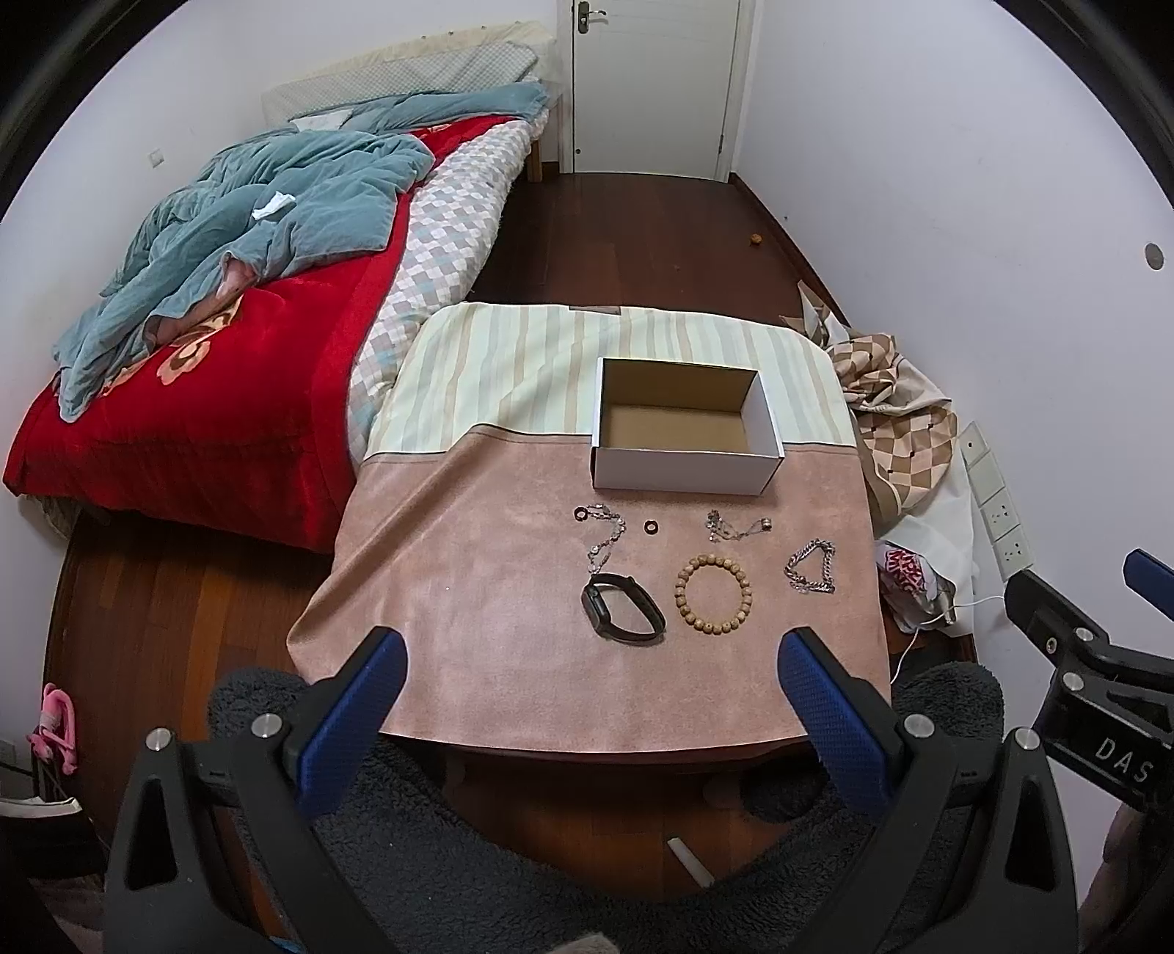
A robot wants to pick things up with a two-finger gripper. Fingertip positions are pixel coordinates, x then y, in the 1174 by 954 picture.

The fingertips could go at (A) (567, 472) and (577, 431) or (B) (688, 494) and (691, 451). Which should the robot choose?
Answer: B

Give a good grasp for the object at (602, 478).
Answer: [[572, 410], [623, 422]]

